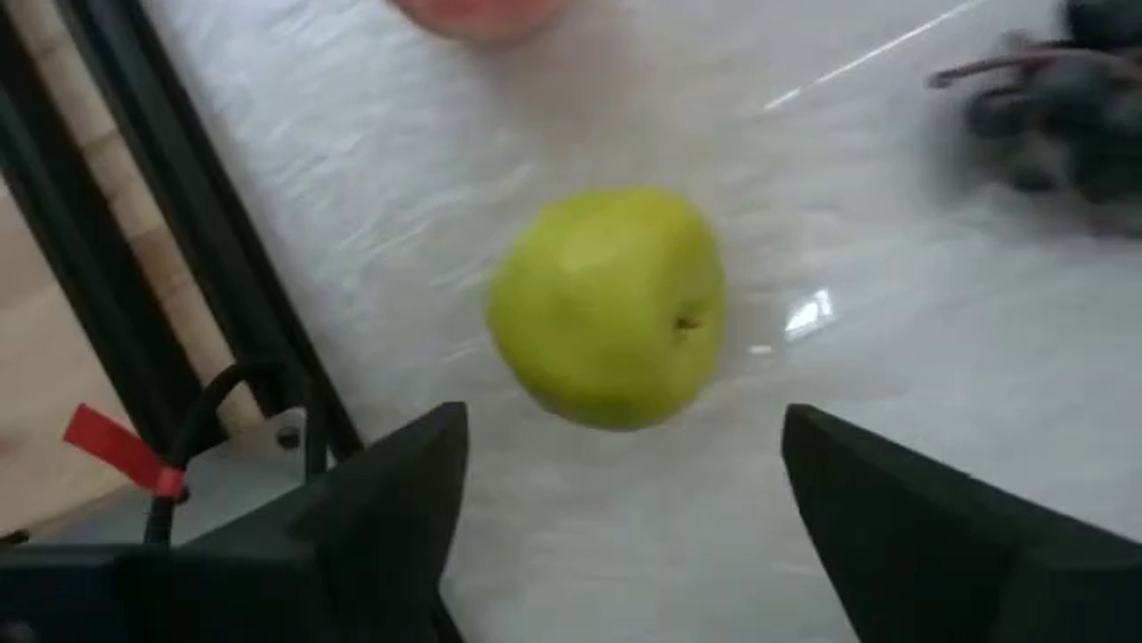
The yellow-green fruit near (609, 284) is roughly 7.2 centimetres across.
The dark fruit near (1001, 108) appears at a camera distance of 18.1 centimetres.
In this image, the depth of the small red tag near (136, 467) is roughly 20.8 centimetres.
